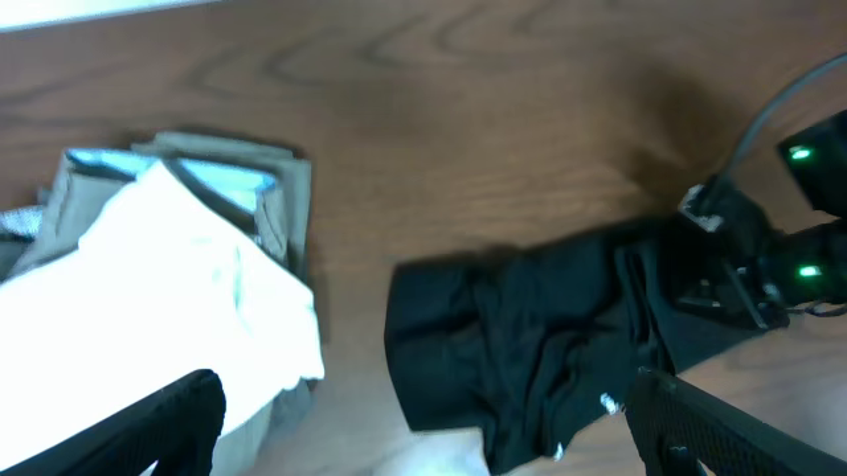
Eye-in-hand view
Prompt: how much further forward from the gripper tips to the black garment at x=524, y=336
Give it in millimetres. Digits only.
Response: 279

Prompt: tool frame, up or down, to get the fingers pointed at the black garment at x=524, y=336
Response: down

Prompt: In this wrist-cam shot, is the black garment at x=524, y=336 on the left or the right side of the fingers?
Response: right

